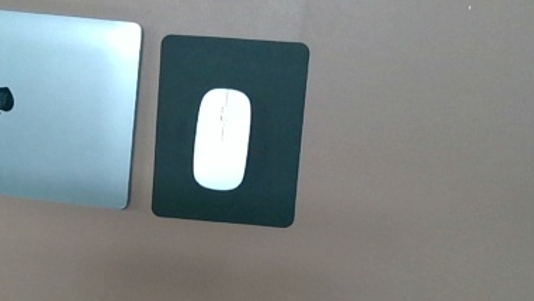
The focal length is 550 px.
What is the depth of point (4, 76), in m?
0.617
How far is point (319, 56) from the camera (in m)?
0.593
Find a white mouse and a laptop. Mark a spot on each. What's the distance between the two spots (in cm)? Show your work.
White mouse: at (224, 113), depth ≈ 60.6 cm
Laptop: at (11, 103), depth ≈ 62.0 cm
Gap in the image plane ≈ 24.1 cm
Depth gap = 62.0 − 60.6 = 1.4 cm
Distance = √(gap in the image plane² + depth gap²) = √(24.1² + 1.4²) = 24.1 cm
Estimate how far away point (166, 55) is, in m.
0.605
